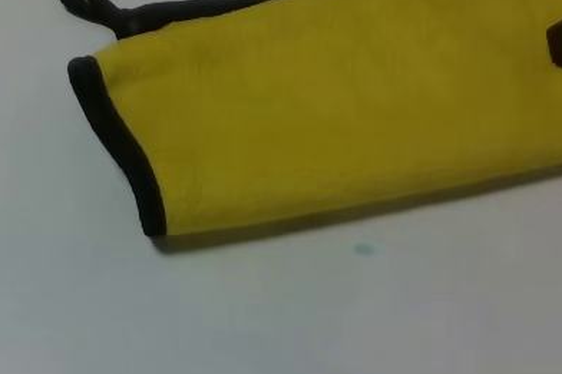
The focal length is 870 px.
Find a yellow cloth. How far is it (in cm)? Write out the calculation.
Position in the image: (400, 80)
Opposite edges: (146, 154), (546, 45)
Apparent size = sqrt((546 - 146)**2 + (154 - 45)**2) = 415 px
Real size ~ 19.1 cm
Distance = focal length * real size / apparent size = 870 * 19.1 / 415 = 40.0 cm
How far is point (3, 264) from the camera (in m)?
0.391
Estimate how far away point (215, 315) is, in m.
0.372
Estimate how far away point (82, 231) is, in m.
0.401
